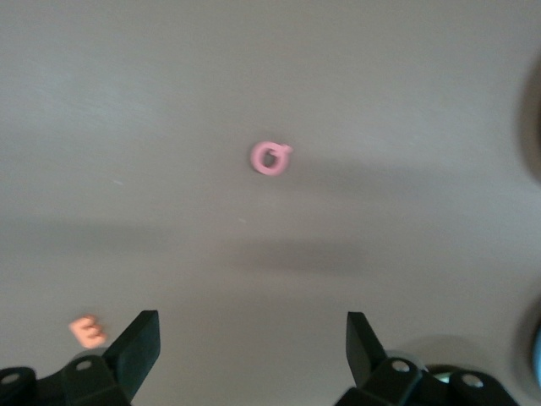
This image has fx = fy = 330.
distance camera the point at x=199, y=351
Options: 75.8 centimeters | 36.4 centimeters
36.4 centimeters
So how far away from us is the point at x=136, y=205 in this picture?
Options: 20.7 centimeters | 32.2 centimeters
32.2 centimeters
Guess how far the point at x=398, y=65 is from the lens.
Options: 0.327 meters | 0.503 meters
0.327 meters
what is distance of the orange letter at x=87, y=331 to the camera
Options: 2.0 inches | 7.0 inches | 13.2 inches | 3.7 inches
13.2 inches
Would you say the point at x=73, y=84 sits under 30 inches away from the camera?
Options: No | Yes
Yes
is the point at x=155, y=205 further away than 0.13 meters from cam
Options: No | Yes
Yes
